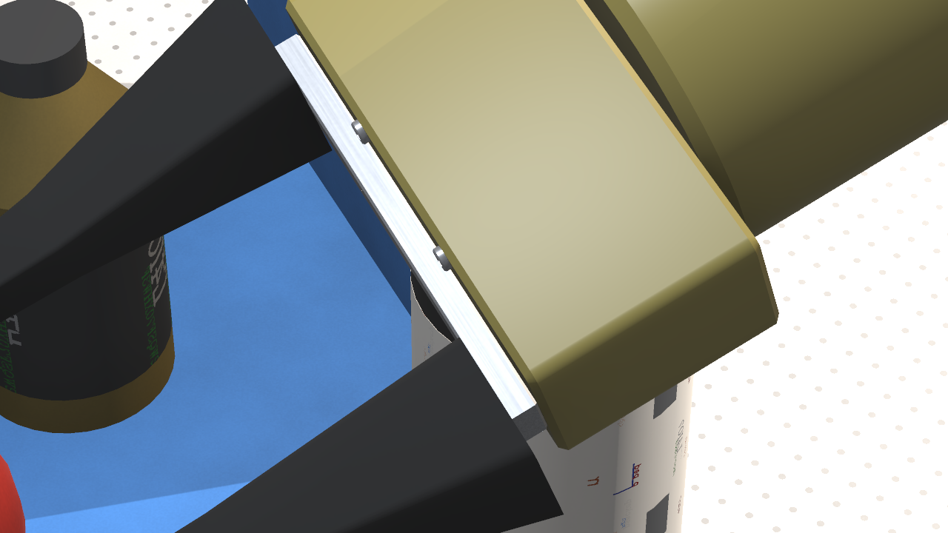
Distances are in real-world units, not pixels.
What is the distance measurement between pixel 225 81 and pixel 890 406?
409mm

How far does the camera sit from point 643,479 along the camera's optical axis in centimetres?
77.9

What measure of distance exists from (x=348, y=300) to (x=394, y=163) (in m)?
0.402

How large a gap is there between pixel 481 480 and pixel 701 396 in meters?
0.416

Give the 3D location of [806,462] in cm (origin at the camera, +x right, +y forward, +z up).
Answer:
(10.4, 92.0, -6.1)

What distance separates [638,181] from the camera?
54.6 centimetres

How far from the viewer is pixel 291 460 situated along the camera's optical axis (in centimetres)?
54.3

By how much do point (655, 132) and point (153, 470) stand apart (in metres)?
0.390

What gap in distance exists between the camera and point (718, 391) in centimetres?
94.2

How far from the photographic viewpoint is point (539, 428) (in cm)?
55.0

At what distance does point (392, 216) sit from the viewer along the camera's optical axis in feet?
1.862

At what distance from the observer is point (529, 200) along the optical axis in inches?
21.63

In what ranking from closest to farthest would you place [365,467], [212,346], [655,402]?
1. [365,467]
2. [655,402]
3. [212,346]

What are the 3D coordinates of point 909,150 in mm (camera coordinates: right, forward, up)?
(152, 1025, 41)

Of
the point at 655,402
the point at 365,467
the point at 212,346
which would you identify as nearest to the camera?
the point at 365,467

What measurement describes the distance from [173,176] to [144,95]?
1.9 cm

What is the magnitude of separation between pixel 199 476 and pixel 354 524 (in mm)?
376

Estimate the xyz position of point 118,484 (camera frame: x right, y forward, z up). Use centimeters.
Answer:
(-10.9, 90.2, -6.7)

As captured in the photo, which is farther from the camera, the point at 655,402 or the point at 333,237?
the point at 333,237

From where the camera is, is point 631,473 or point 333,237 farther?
point 333,237

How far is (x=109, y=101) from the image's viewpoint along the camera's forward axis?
2.826 ft

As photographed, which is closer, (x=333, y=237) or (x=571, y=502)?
(x=571, y=502)

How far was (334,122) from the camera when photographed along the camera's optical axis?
0.580m
